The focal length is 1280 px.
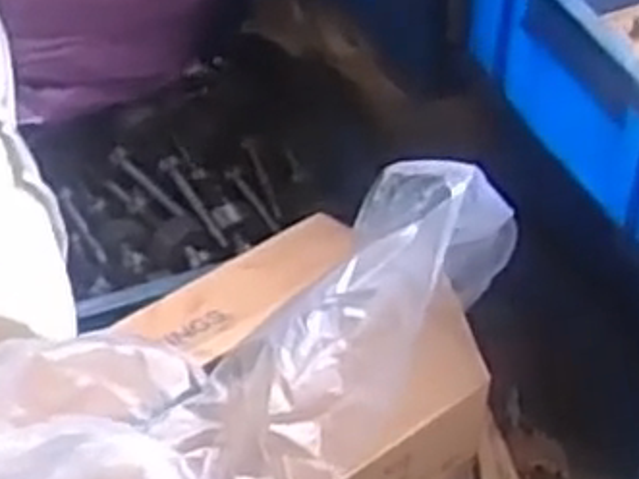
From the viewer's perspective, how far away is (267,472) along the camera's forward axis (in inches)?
28.30

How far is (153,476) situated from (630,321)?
0.424 meters

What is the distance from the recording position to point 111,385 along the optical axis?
74.1cm

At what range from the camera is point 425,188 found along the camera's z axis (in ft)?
2.572

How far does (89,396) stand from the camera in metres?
0.742

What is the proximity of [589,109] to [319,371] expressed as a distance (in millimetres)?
267

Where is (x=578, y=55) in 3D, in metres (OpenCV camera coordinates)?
(0.170, -0.121, 0.829)

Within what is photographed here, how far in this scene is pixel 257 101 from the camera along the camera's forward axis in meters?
1.215

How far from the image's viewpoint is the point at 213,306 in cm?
87.7

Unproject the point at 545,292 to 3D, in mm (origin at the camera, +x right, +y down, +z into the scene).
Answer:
(184, 43, 1031)

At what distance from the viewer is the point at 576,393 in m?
1.028

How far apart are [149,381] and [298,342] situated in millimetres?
88

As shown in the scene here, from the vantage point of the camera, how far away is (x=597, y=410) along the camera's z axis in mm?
1017

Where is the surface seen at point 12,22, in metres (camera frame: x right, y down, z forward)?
(-0.221, -0.158, 0.956)

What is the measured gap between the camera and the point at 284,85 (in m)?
1.205

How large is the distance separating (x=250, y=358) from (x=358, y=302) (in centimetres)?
7.1
